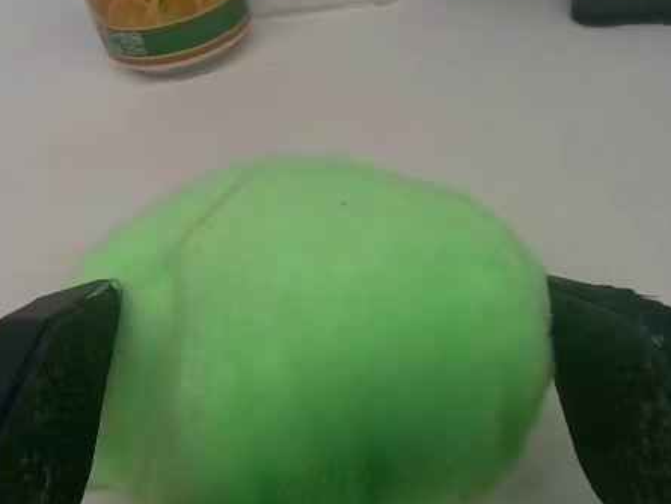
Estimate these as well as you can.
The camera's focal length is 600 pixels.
measured distance the point at (124, 30) to the fuzzy green ball at pixel (315, 347) = 20 cm
depth to the point at (44, 353) = 7 cm
depth at the fuzzy green ball at pixel (315, 347) = 8 cm
the point at (439, 227) depth value = 9 cm
shallower of the point at (91, 343) and the point at (124, 30) = the point at (91, 343)
est. distance the point at (267, 314) to the point at (91, 343) = 3 cm
distance from camera to the point at (186, 11) = 23 cm
sensor-to-point at (119, 423) distance = 10 cm
